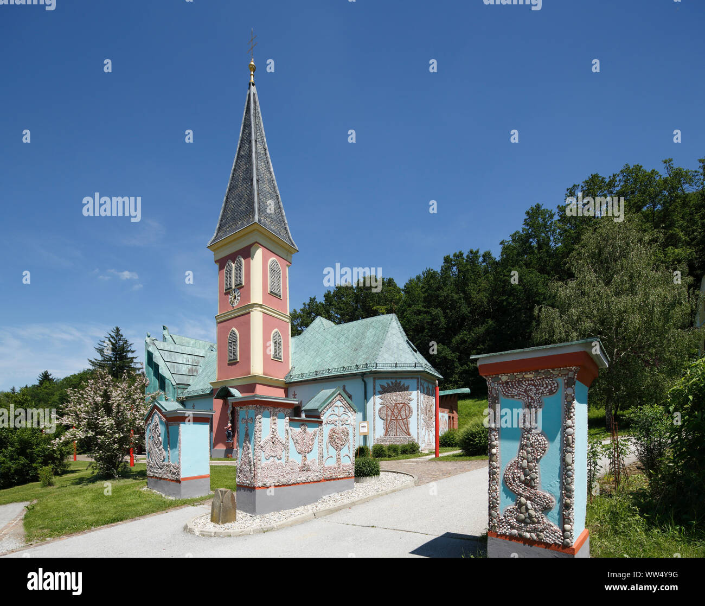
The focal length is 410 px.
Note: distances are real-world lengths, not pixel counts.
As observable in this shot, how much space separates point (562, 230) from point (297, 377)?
34892 mm

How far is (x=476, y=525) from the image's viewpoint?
7.66 meters

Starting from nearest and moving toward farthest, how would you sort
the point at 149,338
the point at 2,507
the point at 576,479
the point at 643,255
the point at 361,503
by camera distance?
the point at 576,479 → the point at 361,503 → the point at 2,507 → the point at 643,255 → the point at 149,338

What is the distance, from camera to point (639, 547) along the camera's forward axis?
17.8ft

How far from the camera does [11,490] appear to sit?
698 inches

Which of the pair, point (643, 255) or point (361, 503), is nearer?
point (361, 503)

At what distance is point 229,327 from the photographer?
86.3 ft

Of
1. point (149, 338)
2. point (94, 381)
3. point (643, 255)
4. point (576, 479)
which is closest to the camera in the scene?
point (576, 479)

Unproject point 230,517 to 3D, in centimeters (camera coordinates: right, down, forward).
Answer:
(-257, 451, 869)

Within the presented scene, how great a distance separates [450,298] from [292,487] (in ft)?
120

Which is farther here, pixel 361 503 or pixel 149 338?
pixel 149 338

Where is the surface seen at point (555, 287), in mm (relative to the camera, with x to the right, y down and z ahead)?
(12842, -997, 26188)

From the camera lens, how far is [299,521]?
8773 millimetres

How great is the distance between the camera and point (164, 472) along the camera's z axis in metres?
13.0

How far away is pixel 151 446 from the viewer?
1389 cm

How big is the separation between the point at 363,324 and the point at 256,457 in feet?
61.7

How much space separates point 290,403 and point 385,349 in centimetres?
1448

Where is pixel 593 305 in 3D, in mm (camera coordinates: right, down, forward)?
(13292, 150, 22828)

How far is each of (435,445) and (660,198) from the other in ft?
115

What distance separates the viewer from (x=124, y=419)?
15797mm

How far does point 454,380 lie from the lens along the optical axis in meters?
39.7

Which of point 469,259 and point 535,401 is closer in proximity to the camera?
point 535,401
